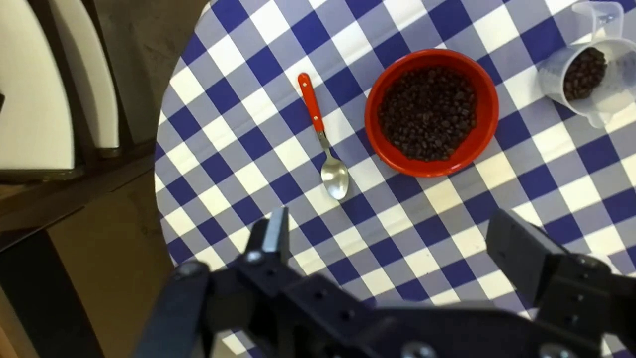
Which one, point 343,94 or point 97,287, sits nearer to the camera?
point 343,94

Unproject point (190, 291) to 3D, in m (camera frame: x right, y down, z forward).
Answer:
(-0.034, 0.030, 0.096)

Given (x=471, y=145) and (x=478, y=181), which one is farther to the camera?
(x=478, y=181)

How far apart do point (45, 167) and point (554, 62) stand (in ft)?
3.278

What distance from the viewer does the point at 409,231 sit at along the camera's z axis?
1.889 feet

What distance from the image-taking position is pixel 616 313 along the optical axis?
0.375 ft

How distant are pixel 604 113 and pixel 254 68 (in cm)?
45.5

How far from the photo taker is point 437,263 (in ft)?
1.923

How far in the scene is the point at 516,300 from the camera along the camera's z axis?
0.582 m

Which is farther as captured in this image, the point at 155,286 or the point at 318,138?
the point at 155,286

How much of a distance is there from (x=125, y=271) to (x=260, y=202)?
2.616ft

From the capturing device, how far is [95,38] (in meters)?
0.868

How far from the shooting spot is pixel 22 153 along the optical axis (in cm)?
83.9

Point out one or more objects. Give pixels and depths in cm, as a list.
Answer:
- red bowl (433, 170): 48.5 cm
- whole spoon (318, 125): 53.6 cm

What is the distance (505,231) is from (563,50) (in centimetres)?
39.5

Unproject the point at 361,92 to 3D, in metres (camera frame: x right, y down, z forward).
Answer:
(0.062, -0.124, 0.517)

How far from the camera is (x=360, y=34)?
492 mm

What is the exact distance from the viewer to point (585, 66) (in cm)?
43.6
